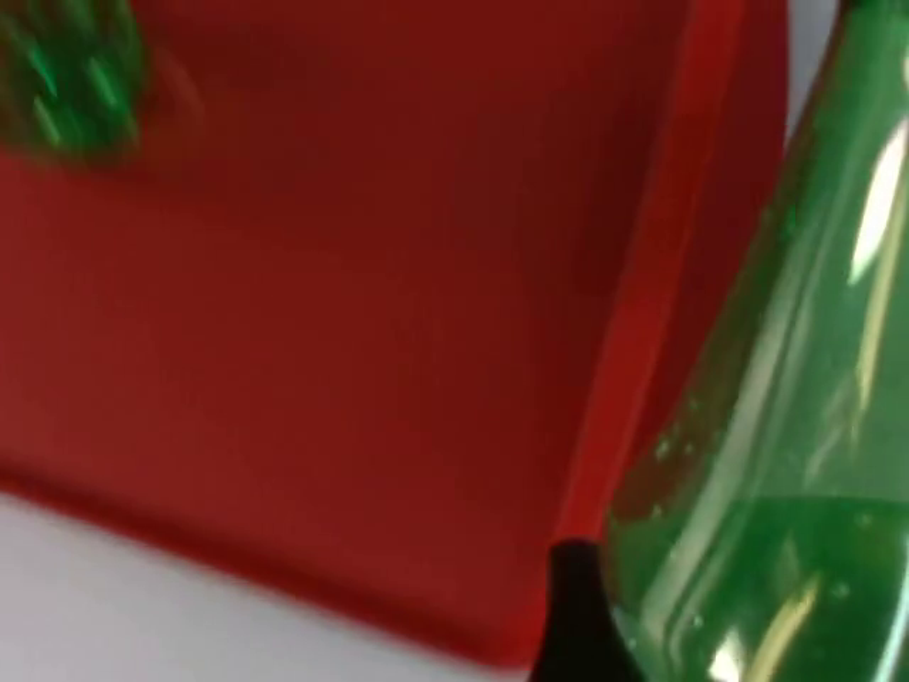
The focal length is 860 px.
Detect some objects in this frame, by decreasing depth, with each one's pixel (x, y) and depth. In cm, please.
- red tray: [382, 310], 29.7 cm
- green plastic object: [73, 73], 29.1 cm

